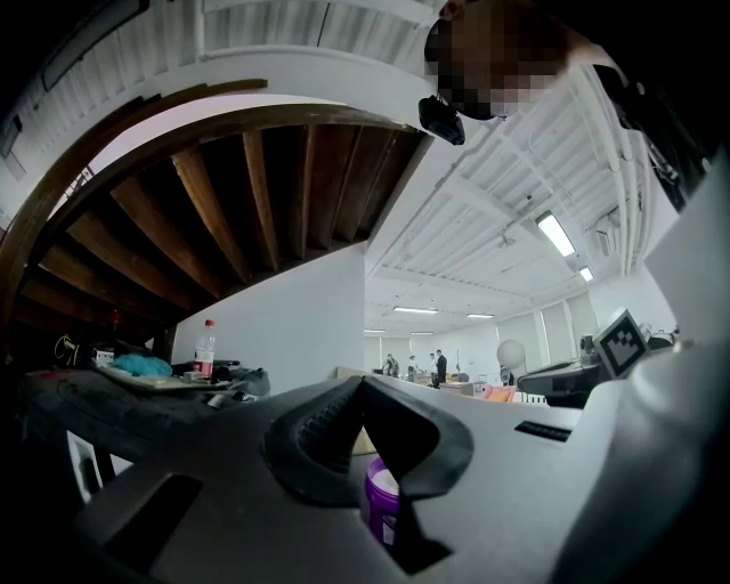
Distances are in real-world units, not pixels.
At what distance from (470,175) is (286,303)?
1.984 metres

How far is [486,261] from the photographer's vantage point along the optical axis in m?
2.419

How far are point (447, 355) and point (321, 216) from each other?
5824 millimetres

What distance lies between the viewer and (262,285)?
1.414 m

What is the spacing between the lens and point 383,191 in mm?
1363

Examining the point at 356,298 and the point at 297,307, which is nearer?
the point at 297,307

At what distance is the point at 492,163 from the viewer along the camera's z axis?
103.5 cm

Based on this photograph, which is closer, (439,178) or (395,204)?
(439,178)

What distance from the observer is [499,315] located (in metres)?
4.645

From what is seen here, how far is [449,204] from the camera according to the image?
152.5 centimetres

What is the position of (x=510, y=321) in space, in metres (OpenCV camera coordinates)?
(4.772, 0.903, 4.464)

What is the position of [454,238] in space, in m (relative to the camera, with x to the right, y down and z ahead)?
(1.202, -0.696, 2.007)

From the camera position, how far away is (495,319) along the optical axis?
495.4 cm

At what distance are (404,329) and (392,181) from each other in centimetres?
443.7

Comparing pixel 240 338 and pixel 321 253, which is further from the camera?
pixel 321 253

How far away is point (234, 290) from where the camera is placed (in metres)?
1.291

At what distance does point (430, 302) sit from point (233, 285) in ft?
13.272
